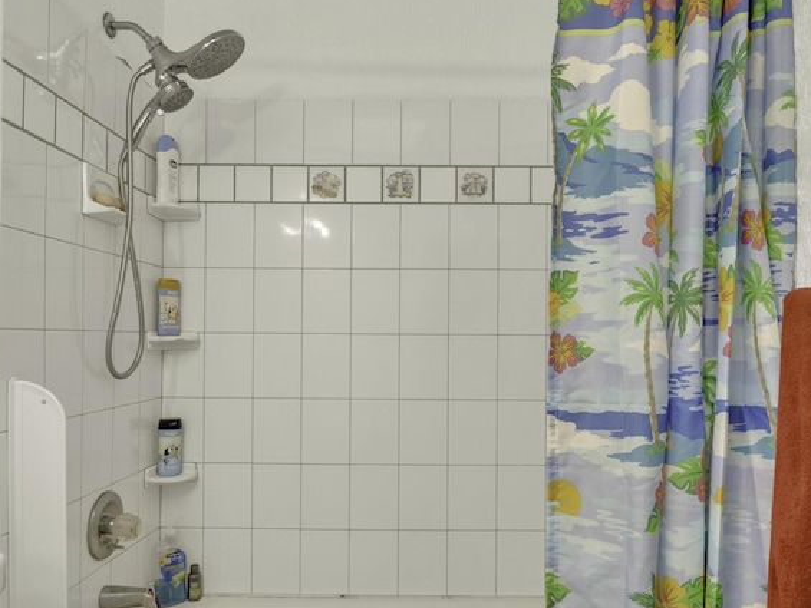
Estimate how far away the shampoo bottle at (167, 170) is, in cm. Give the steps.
Edges: (167, 134), (167, 205)
Real size ≈ 19.5 cm
Size in the image = 205 - 134 = 71 px
Focal length ≈ 780 px
Depth = focal length · real size / size in the image = 780 · 19.5 / 71 = 214.2 cm
